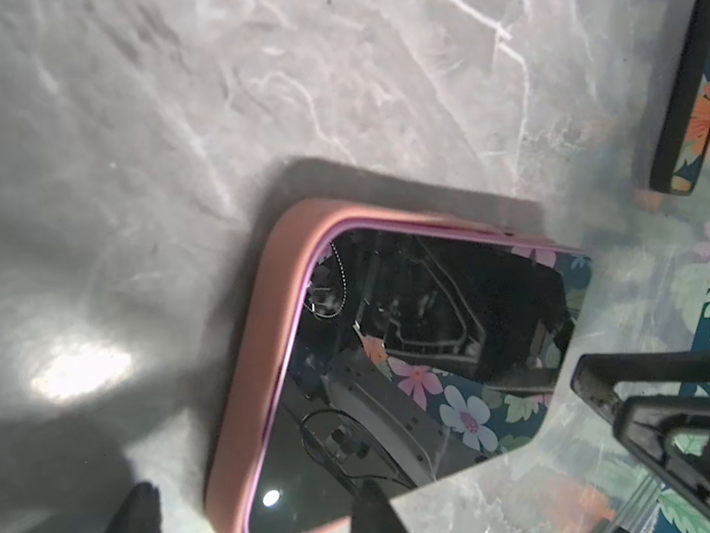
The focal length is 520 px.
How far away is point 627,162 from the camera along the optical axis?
29.1 cm

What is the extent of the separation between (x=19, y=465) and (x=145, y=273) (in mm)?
34

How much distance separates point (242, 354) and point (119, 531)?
0.120 ft

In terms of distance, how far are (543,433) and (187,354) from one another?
247 millimetres

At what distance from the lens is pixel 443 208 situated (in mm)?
158

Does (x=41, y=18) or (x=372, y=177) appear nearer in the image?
(x=41, y=18)

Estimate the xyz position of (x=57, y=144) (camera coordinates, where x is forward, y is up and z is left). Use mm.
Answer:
(66, 16, 43)

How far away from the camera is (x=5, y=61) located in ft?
0.191

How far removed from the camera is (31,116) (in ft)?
0.205

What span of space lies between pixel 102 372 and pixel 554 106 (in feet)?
0.587

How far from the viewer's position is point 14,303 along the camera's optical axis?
6.8 cm

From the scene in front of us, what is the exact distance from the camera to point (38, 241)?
0.068 metres

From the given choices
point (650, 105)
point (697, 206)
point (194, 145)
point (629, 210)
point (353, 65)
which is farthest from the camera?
point (697, 206)

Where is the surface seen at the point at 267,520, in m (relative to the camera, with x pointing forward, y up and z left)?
(0.110, -0.049, 0.019)

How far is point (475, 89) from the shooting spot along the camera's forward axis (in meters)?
0.153

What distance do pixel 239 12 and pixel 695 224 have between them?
50.6 cm

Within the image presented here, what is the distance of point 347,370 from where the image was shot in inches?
4.60

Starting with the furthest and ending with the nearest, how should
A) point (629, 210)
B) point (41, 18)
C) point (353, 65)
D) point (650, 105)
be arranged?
1. point (629, 210)
2. point (650, 105)
3. point (353, 65)
4. point (41, 18)

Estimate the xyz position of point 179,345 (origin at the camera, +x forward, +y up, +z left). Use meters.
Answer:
(0.094, -0.014, 0.033)

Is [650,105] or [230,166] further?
[650,105]

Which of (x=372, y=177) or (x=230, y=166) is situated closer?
(x=230, y=166)

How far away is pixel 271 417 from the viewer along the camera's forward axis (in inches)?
4.05

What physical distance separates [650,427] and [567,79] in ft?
0.378
